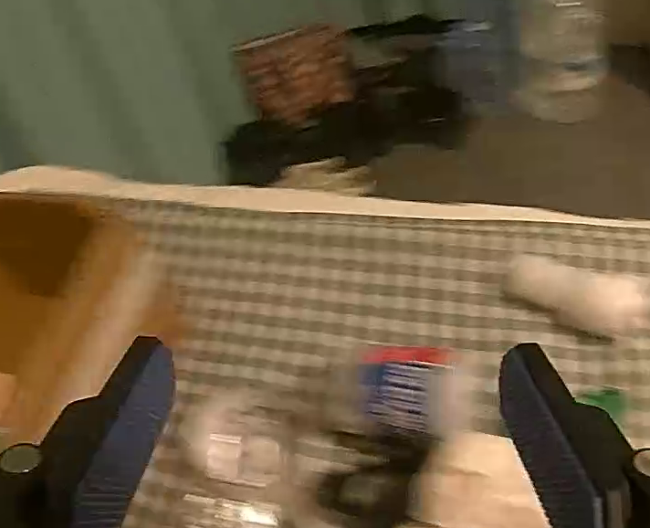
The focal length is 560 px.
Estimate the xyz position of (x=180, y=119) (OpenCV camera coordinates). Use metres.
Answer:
(-0.329, -0.321, 1.208)

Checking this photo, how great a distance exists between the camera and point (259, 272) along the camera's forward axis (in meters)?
0.476

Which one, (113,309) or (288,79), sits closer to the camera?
(113,309)

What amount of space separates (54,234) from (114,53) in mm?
723

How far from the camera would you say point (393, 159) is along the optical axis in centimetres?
148.0

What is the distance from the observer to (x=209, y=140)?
132.4cm

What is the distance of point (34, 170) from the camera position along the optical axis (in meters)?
0.691

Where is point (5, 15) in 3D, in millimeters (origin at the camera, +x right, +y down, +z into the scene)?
(-531, -388, 747)

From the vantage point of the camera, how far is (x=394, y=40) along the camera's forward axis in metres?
1.903

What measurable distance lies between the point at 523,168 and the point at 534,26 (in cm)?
37.4

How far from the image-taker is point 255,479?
36.5 cm

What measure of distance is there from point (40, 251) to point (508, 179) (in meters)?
1.171

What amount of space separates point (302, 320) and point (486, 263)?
0.150 m

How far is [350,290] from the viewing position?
0.447m

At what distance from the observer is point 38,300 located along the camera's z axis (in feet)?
1.669

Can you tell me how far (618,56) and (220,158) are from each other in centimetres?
131.2

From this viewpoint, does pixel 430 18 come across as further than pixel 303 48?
Yes

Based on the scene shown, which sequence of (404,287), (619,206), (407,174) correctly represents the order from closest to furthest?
(404,287), (619,206), (407,174)

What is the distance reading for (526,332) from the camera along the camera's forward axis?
386 millimetres

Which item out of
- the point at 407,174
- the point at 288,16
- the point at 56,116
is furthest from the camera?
the point at 288,16

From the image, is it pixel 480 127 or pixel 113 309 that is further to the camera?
pixel 480 127

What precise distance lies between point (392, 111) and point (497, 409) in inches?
49.27

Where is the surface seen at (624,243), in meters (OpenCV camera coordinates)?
(0.238, -0.011, 0.402)
